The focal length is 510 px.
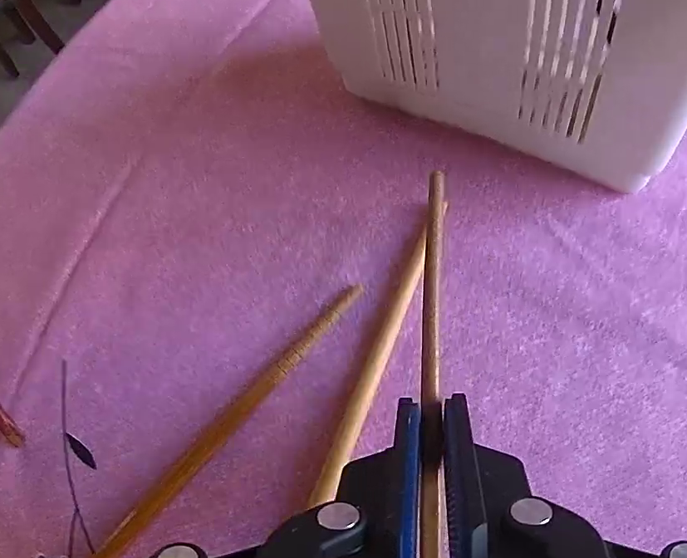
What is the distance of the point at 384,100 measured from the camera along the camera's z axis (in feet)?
0.652

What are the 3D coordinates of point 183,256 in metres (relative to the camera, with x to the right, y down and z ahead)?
(-0.064, -0.009, 0.198)

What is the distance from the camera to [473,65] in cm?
15.1

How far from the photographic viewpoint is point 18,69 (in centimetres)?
164.8

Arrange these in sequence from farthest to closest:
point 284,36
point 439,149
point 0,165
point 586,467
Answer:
1. point 0,165
2. point 284,36
3. point 439,149
4. point 586,467

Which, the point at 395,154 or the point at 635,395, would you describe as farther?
the point at 395,154

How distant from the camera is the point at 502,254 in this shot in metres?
0.169

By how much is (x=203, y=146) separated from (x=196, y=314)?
0.258 ft

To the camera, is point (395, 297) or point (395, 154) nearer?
point (395, 297)

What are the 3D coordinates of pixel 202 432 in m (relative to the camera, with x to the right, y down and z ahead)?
(-0.050, 0.052, 0.169)

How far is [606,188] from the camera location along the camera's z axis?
16.9 centimetres

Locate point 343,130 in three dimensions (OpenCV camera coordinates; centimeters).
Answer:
(-0.1, -6.0, 20.4)

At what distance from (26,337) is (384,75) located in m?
0.193

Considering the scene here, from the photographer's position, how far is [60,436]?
7.14 inches

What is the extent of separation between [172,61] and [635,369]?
26.2 cm

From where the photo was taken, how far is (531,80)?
0.142 m

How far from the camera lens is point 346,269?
179 millimetres

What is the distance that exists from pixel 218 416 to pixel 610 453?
0.426 feet

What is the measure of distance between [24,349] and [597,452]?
0.236 metres

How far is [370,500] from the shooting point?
86mm

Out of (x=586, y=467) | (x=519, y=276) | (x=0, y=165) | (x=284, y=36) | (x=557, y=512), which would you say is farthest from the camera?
(x=0, y=165)

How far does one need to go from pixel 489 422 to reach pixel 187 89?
207 millimetres

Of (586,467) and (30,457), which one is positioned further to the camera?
(30,457)
